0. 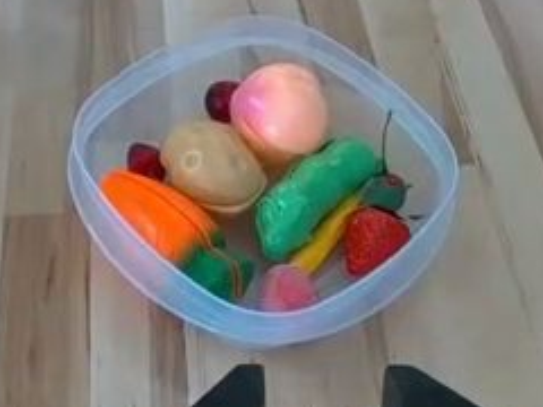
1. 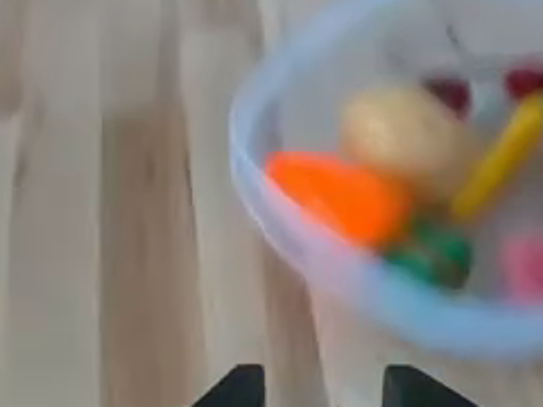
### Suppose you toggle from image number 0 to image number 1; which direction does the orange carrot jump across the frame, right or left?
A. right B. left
A

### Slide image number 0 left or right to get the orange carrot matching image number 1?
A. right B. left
A

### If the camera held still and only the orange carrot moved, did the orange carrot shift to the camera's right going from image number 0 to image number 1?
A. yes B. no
A

